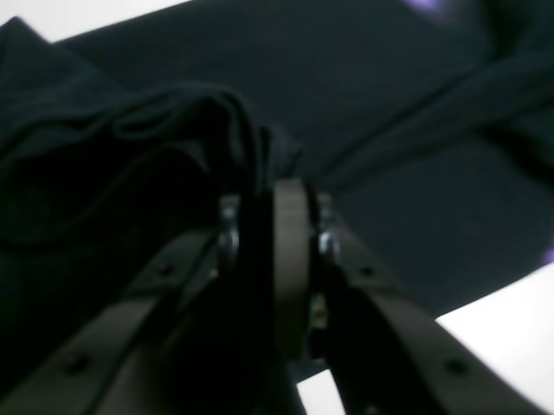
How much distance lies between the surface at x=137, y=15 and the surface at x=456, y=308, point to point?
My estimate is 19.4 cm.
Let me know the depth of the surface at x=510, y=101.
The depth is 19.8 cm.
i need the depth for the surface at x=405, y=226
Roughly 18.6 cm from the viewpoint.
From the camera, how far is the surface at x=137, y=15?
19.0 cm or so.
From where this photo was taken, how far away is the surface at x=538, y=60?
It's 20.0 cm away.
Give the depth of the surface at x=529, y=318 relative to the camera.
It's roughly 19.1 cm from the lens.
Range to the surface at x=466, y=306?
Depth: 19.0 cm.
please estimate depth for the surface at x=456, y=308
Its depth is about 18.7 cm.
